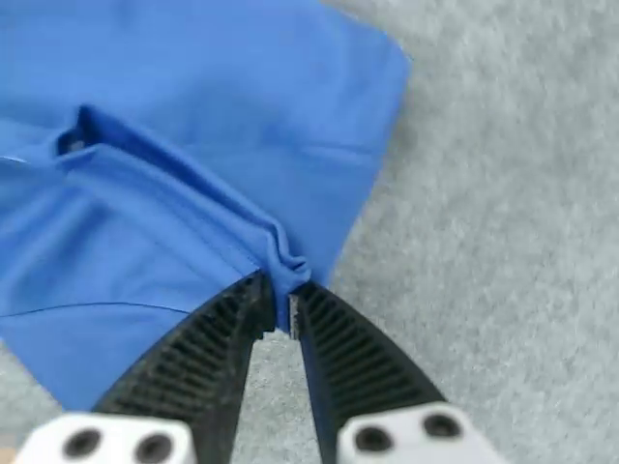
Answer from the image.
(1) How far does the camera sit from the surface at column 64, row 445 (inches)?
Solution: About 2.8in.
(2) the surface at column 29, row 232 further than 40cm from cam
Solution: no
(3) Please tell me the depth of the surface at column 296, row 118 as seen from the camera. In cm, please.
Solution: It's about 20.7cm away.
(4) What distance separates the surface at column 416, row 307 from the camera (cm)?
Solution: Close to 25.8cm.
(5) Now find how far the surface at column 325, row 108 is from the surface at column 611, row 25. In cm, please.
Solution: Looks like 16.2cm.
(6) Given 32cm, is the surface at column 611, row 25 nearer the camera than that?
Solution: yes
